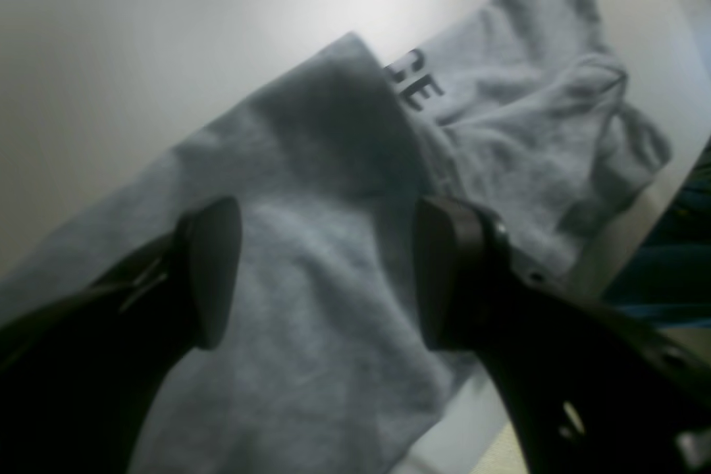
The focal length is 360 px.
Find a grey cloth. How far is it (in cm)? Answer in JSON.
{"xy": [320, 389], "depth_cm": 18.2}
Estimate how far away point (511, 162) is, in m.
0.257
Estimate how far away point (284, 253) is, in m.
0.187
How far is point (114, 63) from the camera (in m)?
0.190
